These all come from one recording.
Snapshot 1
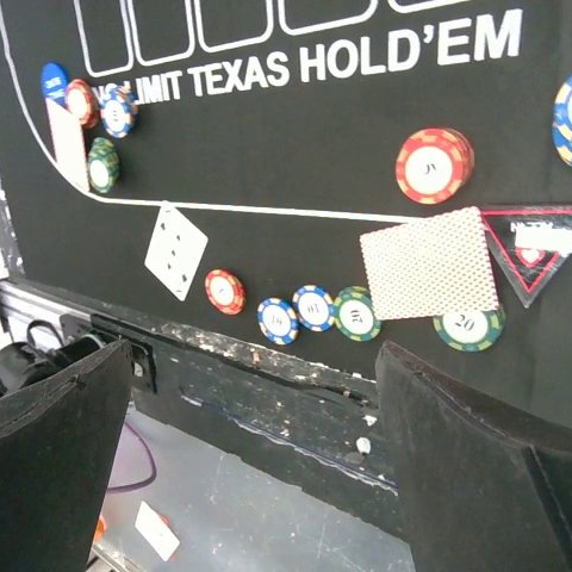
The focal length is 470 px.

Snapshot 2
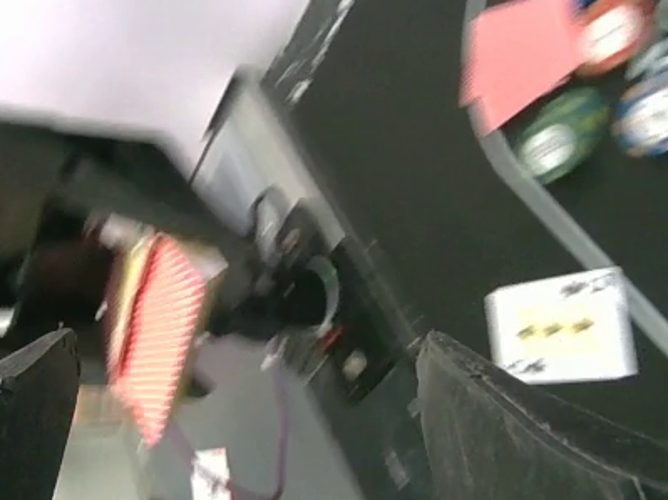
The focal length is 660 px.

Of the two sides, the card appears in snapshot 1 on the left.
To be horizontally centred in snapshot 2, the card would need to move left.
